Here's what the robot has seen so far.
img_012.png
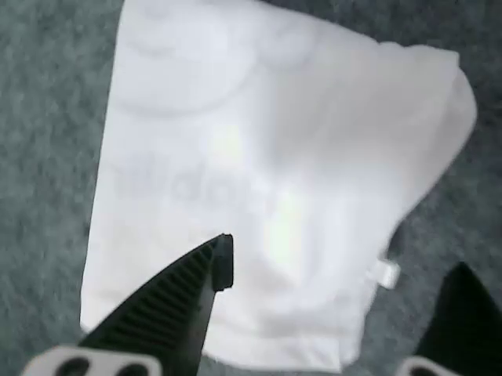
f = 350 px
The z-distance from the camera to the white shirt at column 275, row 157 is 7.0 inches.
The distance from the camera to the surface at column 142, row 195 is 7.5 inches.
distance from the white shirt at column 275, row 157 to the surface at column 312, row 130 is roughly 0.9 inches
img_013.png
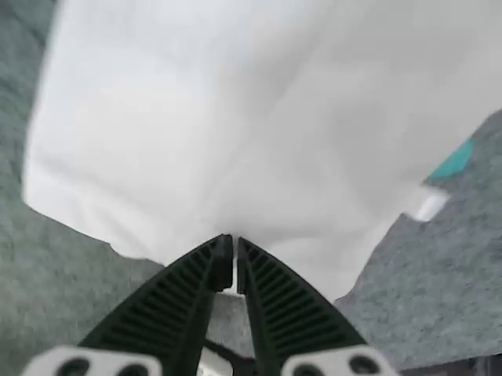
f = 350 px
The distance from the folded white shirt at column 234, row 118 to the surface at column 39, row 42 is 4.4 inches.
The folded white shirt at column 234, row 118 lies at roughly 7.8 inches from the camera.
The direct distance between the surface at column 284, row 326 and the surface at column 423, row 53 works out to 6.5 inches.
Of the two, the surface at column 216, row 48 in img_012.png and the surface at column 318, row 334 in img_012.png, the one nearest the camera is the surface at column 216, row 48 in img_012.png.
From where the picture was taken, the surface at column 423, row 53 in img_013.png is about 7.3 inches away.
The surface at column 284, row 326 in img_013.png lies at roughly 3.4 inches from the camera.
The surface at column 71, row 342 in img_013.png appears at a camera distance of 10.9 inches.
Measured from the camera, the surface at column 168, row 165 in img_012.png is 7.3 inches away.
